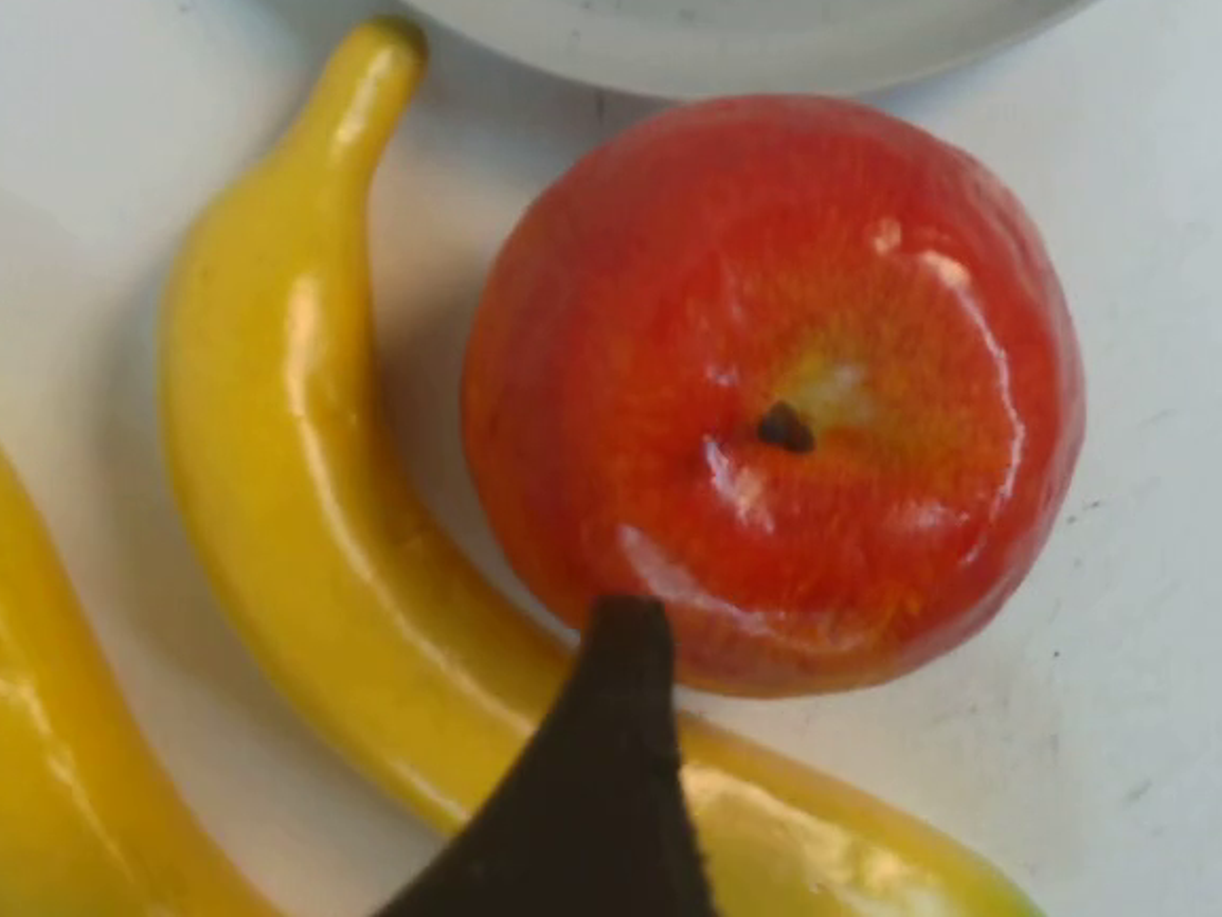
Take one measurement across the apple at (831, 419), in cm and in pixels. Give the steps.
Actual size ≈ 7.8 cm
Edge pixels: (499, 254), (1050, 529)
Size in pixels = √((1050 - 499)² + (529 - 254)²) = 616 px
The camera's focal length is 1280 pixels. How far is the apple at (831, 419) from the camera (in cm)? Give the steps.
Depth = focal length × actual size / size in pixels = 1280 × 7.8 / 616 = 16.2 cm
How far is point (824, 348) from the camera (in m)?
0.148
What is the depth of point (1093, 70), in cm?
20.8
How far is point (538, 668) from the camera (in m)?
0.192
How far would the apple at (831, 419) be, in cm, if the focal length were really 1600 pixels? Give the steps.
Depth = focal length × actual size / size in pixels = 1600 × 7.8 / 616 = 20.3 cm
